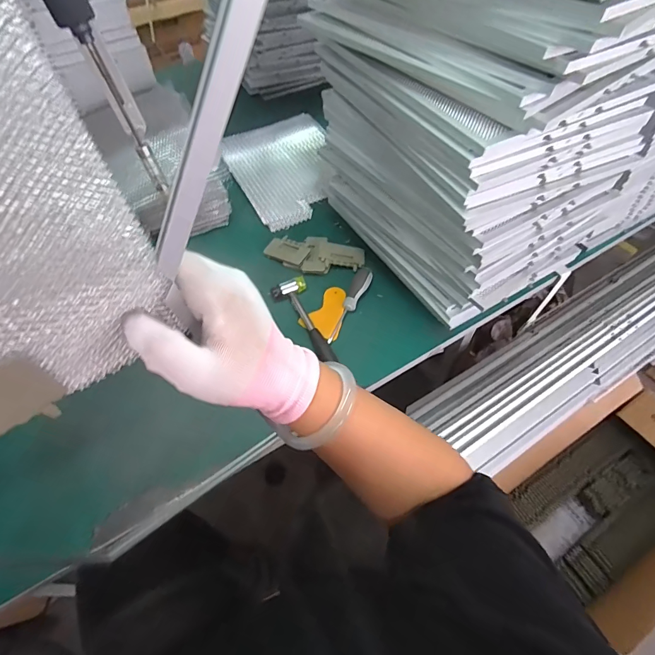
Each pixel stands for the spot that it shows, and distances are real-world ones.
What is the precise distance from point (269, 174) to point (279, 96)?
1.135 ft

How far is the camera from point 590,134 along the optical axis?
426 millimetres

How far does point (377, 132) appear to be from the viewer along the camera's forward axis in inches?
20.84

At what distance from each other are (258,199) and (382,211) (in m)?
0.32

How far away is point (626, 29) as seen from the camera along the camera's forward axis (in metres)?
0.31

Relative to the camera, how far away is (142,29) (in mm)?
1901

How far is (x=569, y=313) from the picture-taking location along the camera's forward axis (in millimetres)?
850

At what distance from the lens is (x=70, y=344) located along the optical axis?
0.22m

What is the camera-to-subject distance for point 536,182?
0.44 m

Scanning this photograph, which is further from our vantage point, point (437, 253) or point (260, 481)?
point (260, 481)

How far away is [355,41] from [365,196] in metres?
0.20

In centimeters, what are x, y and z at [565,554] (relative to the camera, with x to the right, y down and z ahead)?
(51.8, 49.4, 85.8)

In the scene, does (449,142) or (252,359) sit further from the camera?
(449,142)

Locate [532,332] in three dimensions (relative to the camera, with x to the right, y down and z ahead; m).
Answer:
(0.436, 0.010, 0.837)

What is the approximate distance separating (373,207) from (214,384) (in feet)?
1.54

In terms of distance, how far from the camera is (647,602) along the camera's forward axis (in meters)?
0.63

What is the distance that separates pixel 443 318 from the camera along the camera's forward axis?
0.58 metres

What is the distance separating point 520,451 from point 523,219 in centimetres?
42.2

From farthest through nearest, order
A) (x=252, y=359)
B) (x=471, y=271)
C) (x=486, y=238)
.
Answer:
1. (x=471, y=271)
2. (x=486, y=238)
3. (x=252, y=359)

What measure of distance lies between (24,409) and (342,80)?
1.793 ft

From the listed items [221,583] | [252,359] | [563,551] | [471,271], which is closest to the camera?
[252,359]

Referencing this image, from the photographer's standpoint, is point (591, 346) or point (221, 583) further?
point (591, 346)

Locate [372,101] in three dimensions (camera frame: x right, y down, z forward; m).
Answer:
(0.059, -0.294, 0.513)
